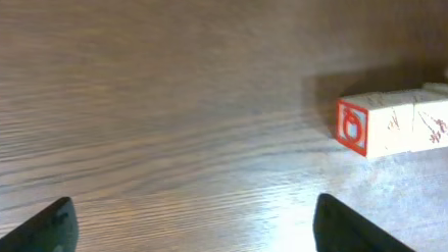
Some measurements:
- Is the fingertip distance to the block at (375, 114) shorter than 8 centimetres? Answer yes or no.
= no
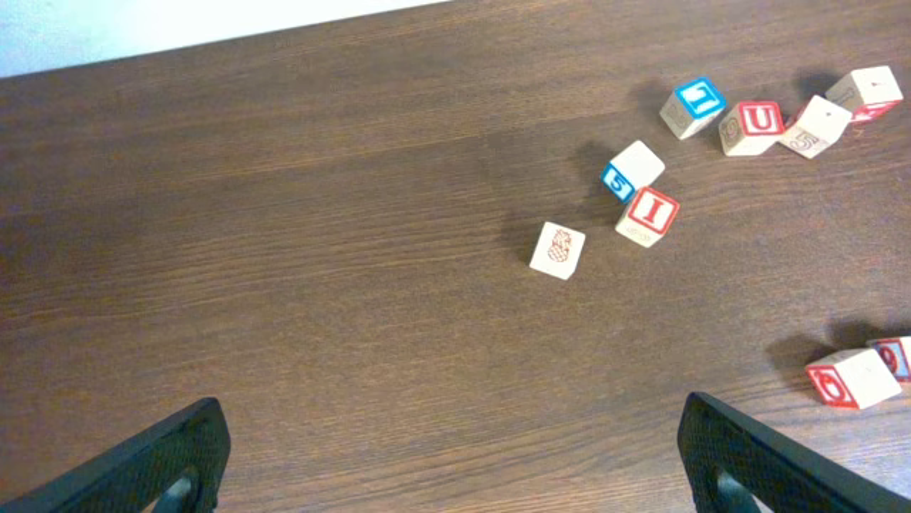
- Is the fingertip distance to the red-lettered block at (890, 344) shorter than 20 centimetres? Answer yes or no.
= no
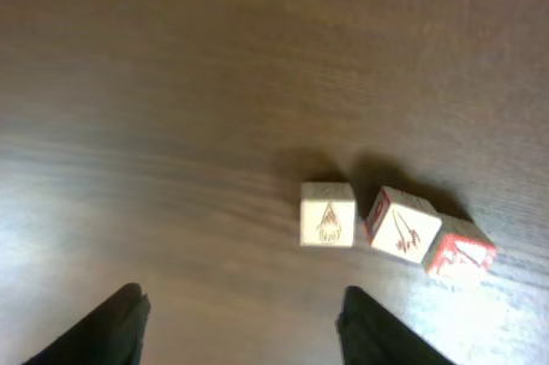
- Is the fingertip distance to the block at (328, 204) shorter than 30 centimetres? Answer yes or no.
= yes
